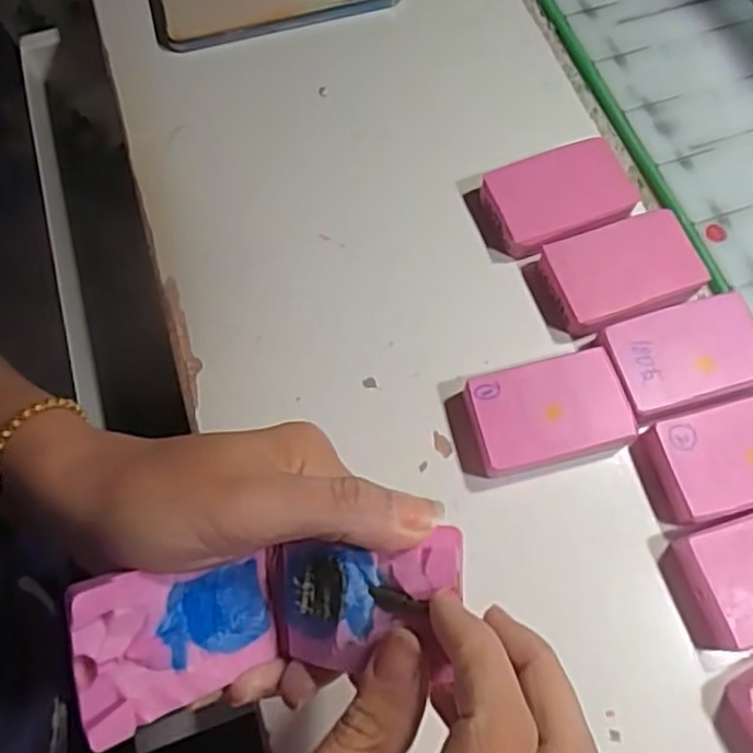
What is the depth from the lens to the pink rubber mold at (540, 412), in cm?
31.6
